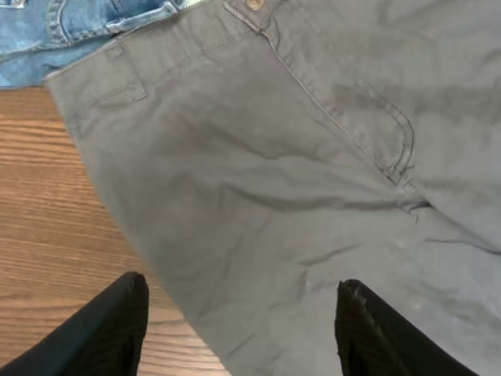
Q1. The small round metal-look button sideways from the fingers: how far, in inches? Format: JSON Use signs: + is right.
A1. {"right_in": 0.4}

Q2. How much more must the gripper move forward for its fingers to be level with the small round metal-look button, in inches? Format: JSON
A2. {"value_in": 11.8}

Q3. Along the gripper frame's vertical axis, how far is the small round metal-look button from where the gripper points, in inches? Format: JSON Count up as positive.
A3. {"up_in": 1.2}

